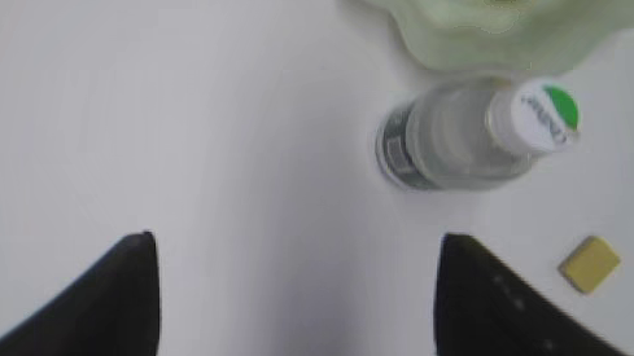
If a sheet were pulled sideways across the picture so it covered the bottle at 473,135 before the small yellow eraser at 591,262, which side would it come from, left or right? left
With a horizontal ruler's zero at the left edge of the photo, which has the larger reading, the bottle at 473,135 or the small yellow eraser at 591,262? the small yellow eraser
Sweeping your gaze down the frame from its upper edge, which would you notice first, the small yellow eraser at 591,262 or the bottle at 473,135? the bottle
